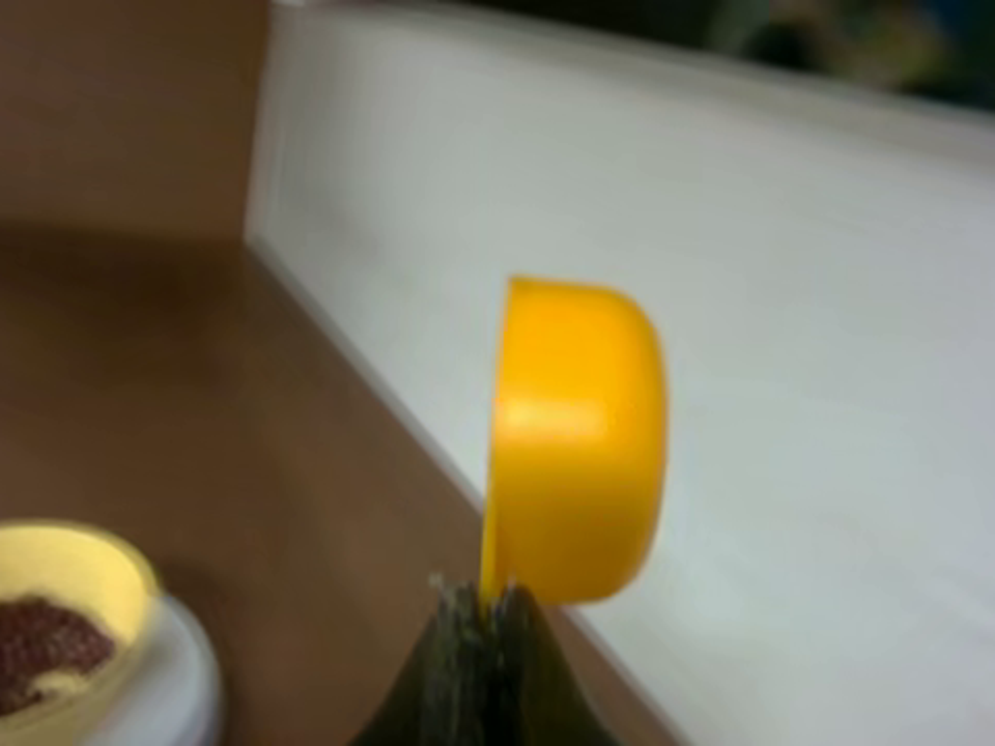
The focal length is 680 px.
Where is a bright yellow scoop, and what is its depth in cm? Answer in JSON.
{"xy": [579, 384], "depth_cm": 11.2}
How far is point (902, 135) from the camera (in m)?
0.319
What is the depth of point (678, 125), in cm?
42.2
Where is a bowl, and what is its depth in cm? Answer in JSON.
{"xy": [69, 562], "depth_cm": 34.8}
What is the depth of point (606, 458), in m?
0.110
